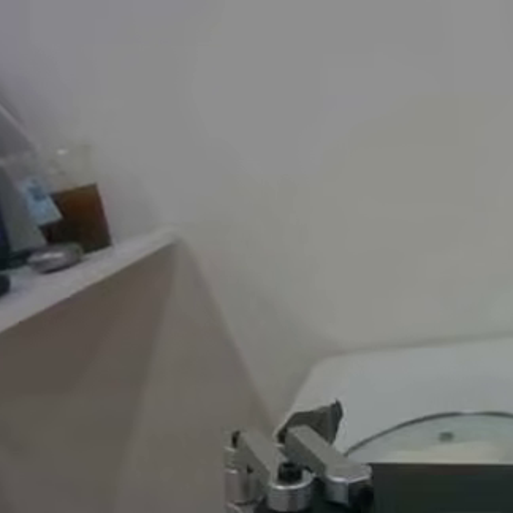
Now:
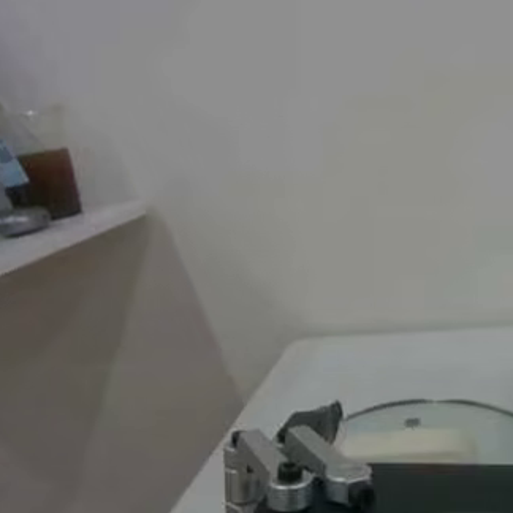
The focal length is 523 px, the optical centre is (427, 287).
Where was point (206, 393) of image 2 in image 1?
[237, 415]
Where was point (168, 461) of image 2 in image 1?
[202, 484]
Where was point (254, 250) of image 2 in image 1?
[278, 273]
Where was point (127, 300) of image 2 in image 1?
[157, 327]
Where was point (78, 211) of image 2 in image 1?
[108, 243]
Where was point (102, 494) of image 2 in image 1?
out of view
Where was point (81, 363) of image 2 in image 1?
[114, 391]
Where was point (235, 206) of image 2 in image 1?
[258, 230]
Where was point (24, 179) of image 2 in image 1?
[57, 216]
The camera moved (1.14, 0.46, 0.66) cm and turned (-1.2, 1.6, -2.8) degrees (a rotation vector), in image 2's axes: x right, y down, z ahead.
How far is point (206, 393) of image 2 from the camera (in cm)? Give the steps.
Same point in image 1: (237, 415)
Lens distortion: small
With the camera's turn undone = (237, 415) rotated by (1.2, -1.6, 2.8) degrees = (215, 395)
Shift in x = 215 - 206 = 9 px, too small to triangulate
Depth by eye ≈ 77.6 cm
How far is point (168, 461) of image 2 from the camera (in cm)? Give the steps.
Same point in image 1: (202, 484)
Lens distortion: small
With the camera's turn undone = (202, 484) rotated by (1.2, -1.6, 2.8) degrees = (177, 462)
Shift in x = 177 - 168 = 9 px, too small to triangulate
Depth by eye ≈ 83.1 cm
